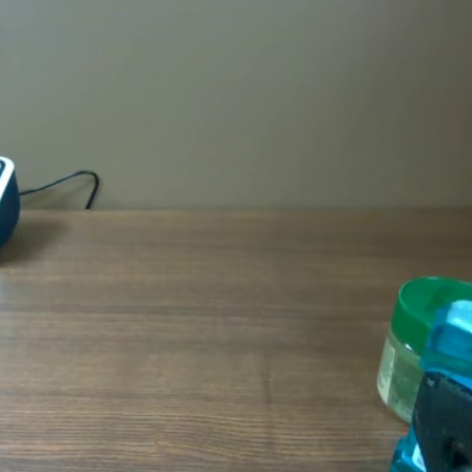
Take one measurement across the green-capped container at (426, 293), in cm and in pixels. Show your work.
Real size ≈ 9.5 cm
Edge pixels: (378, 392), (456, 280)
Size in pixels = √((456 − 378)² + (392 − 280)²) = 136 px
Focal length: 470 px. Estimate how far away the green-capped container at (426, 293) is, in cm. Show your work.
Distance = focal length × real size / size in pixels = 470 × 9.5 / 136 = 32.8 cm
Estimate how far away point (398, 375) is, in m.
0.304
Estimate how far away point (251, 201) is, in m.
0.644
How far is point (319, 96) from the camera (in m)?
0.581
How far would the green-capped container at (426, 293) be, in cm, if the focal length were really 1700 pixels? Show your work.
Distance = focal length × real size / size in pixels = 1700 × 9.5 / 136 = 118.8 cm
